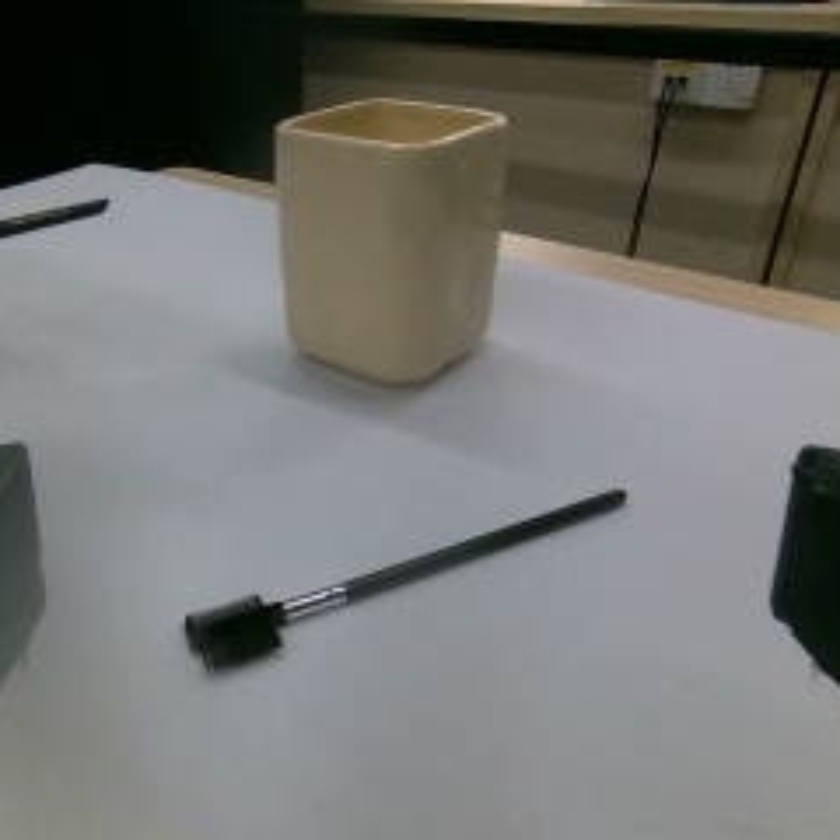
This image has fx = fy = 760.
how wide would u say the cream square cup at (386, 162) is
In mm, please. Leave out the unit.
98
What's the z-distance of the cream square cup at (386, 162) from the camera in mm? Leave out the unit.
289
